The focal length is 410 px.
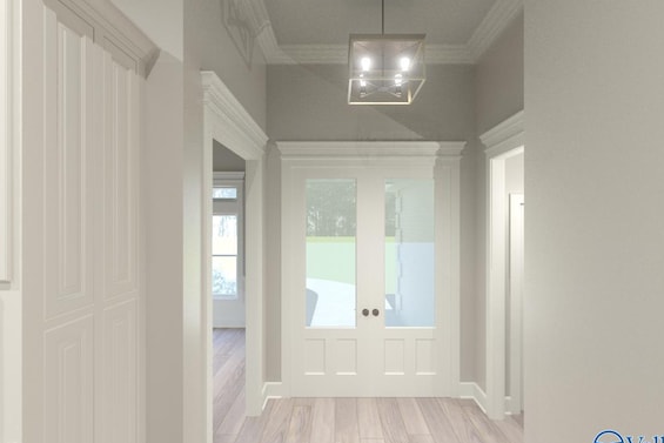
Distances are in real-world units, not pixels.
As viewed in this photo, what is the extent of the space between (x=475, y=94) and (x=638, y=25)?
315cm

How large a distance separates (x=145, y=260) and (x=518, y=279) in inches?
123

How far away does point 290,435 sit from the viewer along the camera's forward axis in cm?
325

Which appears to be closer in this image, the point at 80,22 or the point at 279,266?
the point at 80,22

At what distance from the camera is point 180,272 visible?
183cm

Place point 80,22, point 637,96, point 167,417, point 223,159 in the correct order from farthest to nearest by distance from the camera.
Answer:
point 223,159, point 167,417, point 80,22, point 637,96

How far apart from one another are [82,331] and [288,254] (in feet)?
8.62

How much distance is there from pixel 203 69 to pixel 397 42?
1153 mm

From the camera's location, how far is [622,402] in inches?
41.3

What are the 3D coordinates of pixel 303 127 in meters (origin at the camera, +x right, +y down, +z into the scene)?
(-0.27, -0.91, 4.00)

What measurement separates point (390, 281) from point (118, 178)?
9.48 ft

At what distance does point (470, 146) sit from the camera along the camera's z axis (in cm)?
400

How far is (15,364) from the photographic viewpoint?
109 cm

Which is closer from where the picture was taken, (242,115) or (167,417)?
(167,417)

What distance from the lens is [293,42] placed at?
3.78 meters

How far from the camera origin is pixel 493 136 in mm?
3476

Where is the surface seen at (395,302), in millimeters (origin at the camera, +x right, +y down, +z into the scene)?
(624, 795, 4031)

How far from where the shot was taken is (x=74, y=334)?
52.9 inches

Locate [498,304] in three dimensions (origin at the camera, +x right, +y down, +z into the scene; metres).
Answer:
(1.46, 0.73, 3.58)

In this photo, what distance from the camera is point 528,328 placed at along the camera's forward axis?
1585 mm

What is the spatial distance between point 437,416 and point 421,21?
11.0 ft

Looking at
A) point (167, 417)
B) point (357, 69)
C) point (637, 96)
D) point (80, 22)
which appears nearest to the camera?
point (637, 96)

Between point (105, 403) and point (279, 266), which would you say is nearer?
point (105, 403)
